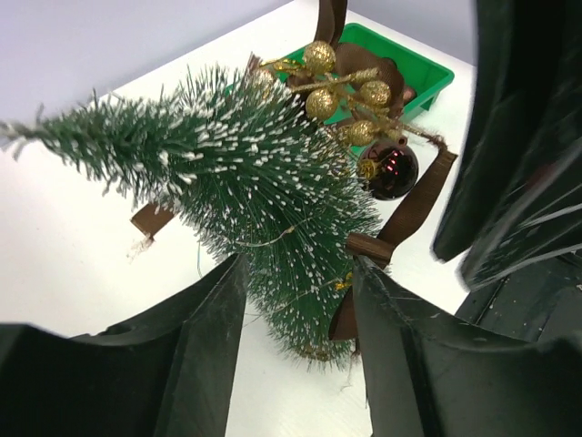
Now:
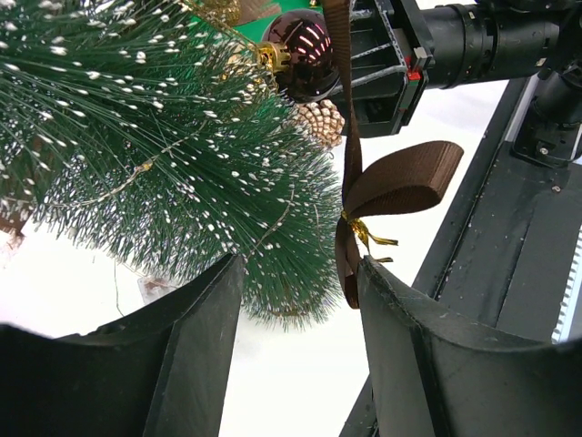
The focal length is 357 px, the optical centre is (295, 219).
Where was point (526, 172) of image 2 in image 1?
[552, 266]
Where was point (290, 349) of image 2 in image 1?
[309, 389]
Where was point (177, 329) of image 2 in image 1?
on the gripper
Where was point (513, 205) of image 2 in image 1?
[536, 295]
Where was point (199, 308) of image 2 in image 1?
on the gripper
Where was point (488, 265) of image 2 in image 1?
hidden
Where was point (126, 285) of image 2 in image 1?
hidden
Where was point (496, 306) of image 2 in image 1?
hidden
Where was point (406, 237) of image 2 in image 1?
hidden
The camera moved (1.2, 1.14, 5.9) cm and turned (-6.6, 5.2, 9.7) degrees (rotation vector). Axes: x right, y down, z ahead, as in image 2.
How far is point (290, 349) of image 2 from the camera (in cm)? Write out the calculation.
Same point in image 1: (309, 389)
Lens distortion: small
With the camera's turn undone = (309, 389) rotated by (6.6, -5.2, -9.7) degrees = (301, 339)
Parallax in x = 301 - 290 = 11 px
Pixels from centre = 301 - 295 = 6 px
Depth = (focal length × move right - pixels from centre × move ahead) / parallax = (357 × 1.2 - 6 × 5.9) / 11 = (428.4 - 35.4) / 11 = 393 / 11 = 35.7 cm
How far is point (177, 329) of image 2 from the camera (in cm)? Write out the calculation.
Same point in image 1: it moves with the camera, so can't triangulate
Depth ≈ 7.5 cm
